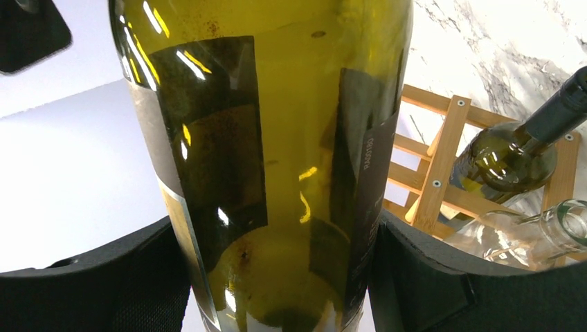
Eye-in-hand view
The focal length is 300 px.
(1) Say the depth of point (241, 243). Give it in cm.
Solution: Roughly 7.4 centimeters.
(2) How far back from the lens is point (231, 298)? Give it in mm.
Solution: Roughly 85 millimeters.
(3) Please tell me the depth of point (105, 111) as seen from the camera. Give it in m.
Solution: Roughly 0.715 meters.
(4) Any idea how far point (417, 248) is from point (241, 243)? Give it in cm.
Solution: Roughly 5.0 centimeters.
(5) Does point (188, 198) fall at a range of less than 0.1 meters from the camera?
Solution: Yes.
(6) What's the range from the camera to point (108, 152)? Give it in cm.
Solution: Roughly 68.3 centimeters.
